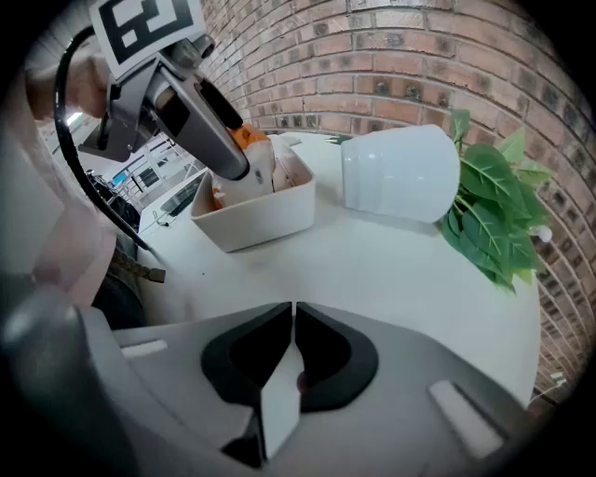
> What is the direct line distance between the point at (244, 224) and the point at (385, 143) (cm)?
14.9 cm
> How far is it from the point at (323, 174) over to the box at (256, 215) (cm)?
16.4 cm
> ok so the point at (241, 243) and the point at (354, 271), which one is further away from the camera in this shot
the point at (241, 243)
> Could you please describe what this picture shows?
A fisheye view from a gripper shows a white table beside a brick wall, with a second gripper reaching to a white container, and a tipped-over white pot with a leafy plant lying nearby.
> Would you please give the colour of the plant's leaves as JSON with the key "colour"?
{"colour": "green"}
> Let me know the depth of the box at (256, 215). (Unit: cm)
12.1 cm
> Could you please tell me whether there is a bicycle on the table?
No, there is no bicycle on the table.
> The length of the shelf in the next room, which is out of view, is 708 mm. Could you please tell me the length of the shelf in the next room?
The shelf in the next room is 708 mm long.
